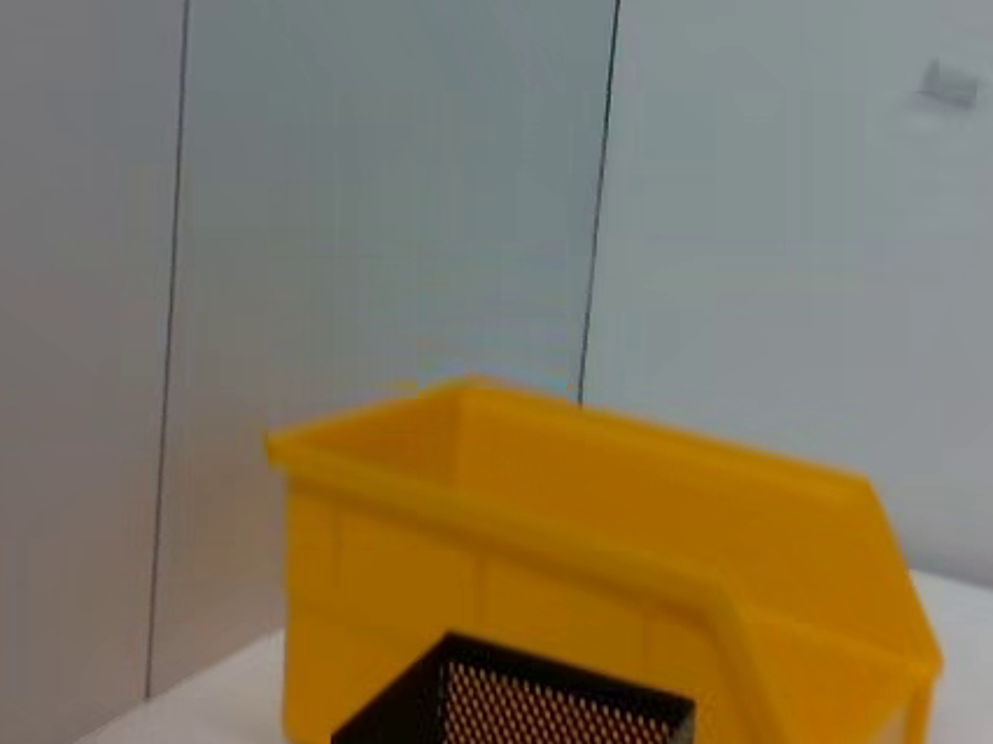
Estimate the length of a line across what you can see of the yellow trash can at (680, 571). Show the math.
True size ≈ 23.2 cm
Opposite edges: (287, 564), (907, 576)
Size in pixels = sqrt((907 - 287)^2 + (576 - 564)^2) = 620 px
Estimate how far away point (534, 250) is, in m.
0.838
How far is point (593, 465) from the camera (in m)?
0.602
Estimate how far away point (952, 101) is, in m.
0.801
